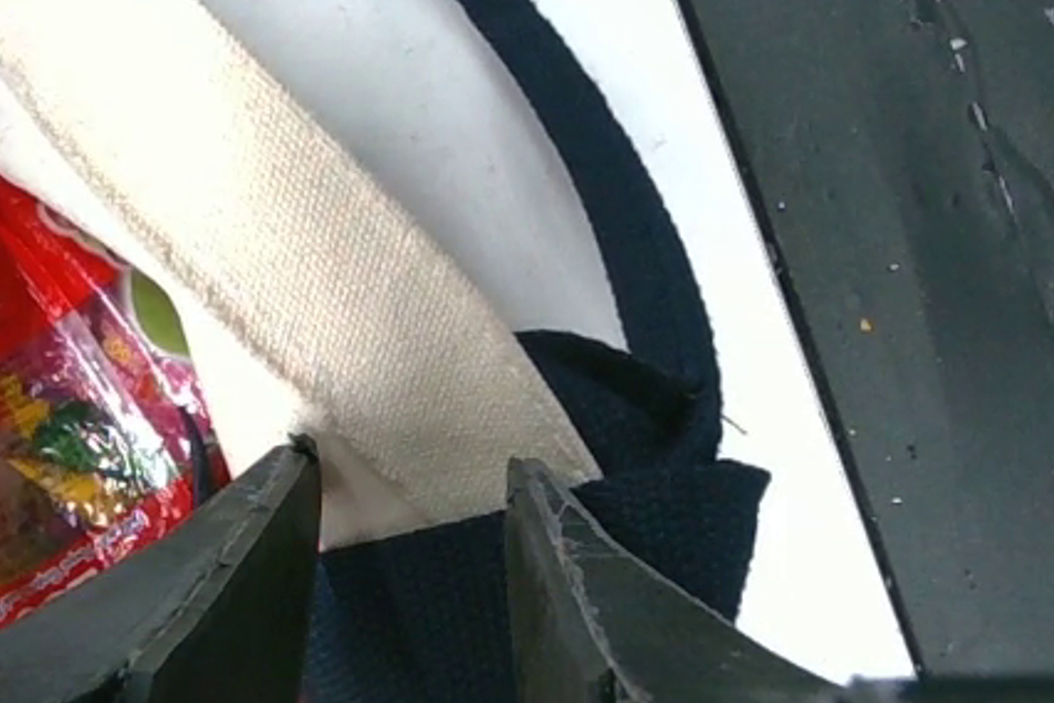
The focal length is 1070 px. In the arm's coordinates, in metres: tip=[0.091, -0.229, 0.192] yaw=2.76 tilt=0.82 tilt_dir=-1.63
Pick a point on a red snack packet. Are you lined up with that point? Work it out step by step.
Red snack packet: pixel (1, 417)
Going straight down, the gripper lands at: (425, 466)
Error right in the image ≈ -0.137 m
Error up in the image ≈ -0.012 m, ignoring height (the point only appears above the landing spot because of the viewpoint)
Image right, in the arm's axes = (cos(yaw), sin(yaw)) = (cos(2.76), sin(2.76)) = (-0.928, 0.372)
Image up, in the arm's axes = (-sin(yaw), cos(yaw)) = (-0.372, -0.928)
Move = error right × image right + error up × image up = -0.137 × (-0.928, 0.372) + (-0.012) × (-0.372, -0.928) = (0.132, -0.040) m
Target = tip + move = (0.091, -0.229) + (0.132, -0.040) = (0.223, -0.269) m
Length of the move = √(0.132² + (-0.040)²) = 0.138 m
Lined up (within 0.02 m)? 0.138 ≥ 0.02, so no
